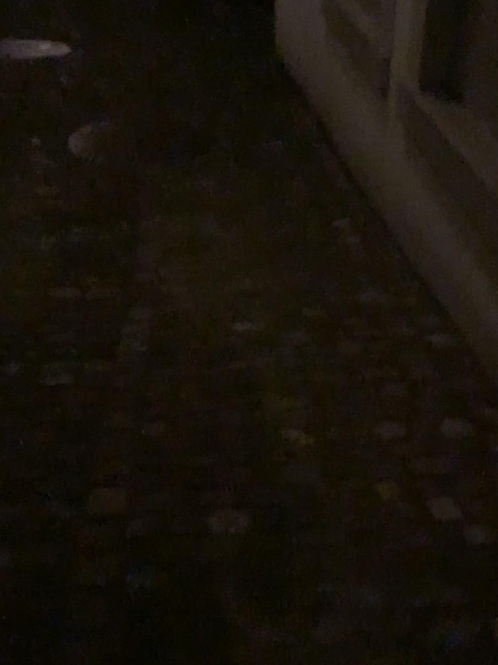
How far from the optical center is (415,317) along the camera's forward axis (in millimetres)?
2756

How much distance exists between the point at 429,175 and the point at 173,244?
0.96 m

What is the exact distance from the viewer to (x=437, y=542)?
1906 mm

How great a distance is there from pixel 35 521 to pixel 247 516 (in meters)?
0.45

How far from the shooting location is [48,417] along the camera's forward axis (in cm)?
233

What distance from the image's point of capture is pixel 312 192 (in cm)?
370

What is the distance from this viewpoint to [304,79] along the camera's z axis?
15.5 ft

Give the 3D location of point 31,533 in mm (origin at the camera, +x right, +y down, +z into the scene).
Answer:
(-456, 419, 1952)

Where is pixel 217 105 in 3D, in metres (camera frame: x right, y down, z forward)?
(-0.17, -1.23, 4.86)

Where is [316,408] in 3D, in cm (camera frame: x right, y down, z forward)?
(17, 19, 235)

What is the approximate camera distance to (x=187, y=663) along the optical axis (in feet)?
5.46

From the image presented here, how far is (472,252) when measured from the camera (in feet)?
8.35

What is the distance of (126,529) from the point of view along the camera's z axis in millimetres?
1964

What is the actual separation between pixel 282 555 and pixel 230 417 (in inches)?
20.1

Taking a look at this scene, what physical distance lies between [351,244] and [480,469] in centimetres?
132

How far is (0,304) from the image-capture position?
286 cm
